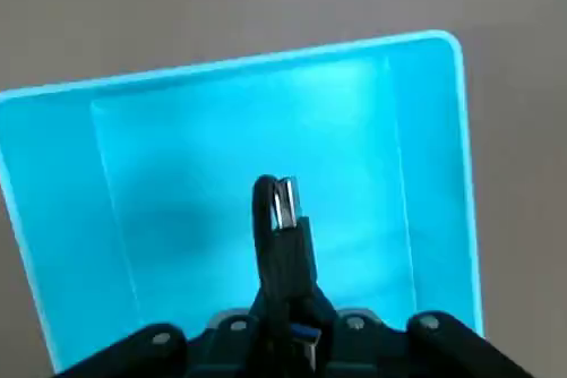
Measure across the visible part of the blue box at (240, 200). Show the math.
True size ~ 23.9 cm
Endpoints: (11, 221), (471, 180)
Size in pixels = sqrt((471 - 11)**2 + (221 - 180)**2) = 462 px
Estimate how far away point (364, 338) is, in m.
0.103
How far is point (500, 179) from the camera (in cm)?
34.6
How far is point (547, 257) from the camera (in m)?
0.363
